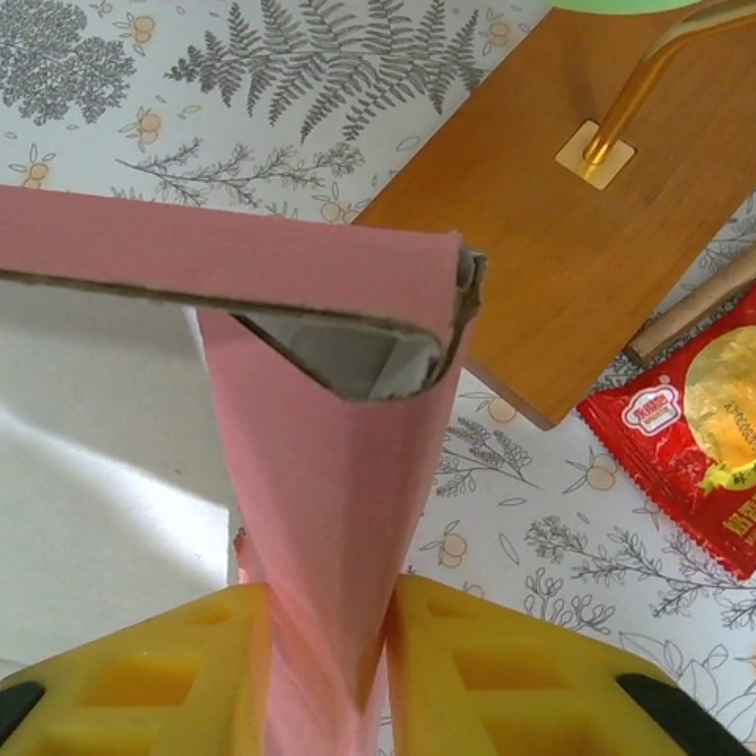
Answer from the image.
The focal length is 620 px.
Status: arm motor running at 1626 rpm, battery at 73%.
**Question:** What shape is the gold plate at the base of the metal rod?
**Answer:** Square

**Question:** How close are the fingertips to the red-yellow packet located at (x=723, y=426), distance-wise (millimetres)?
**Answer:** 213 mm.

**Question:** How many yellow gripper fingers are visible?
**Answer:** Two yellow gripper fingers are visible.

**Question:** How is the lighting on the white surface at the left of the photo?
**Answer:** Uneven, with a bright patch and shadow

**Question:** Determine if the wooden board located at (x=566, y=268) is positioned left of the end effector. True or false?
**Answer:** False.

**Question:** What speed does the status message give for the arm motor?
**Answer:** The arm motor is running at 1626 rpm.

